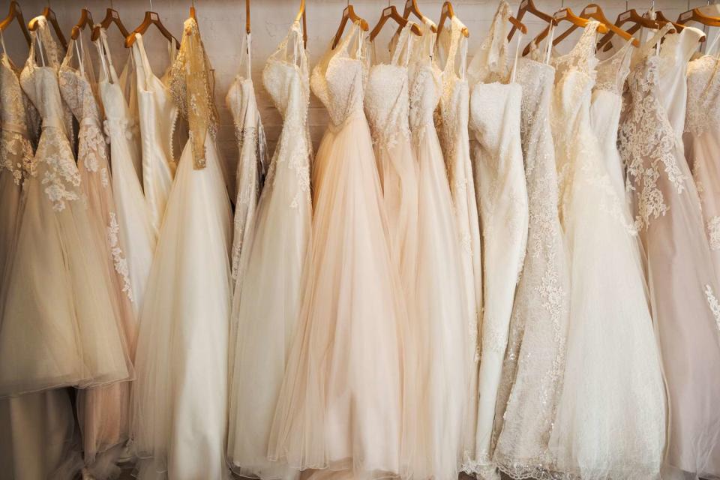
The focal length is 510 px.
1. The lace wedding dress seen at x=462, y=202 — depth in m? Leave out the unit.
1.74
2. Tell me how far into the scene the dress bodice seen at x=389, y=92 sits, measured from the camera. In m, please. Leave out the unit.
1.73
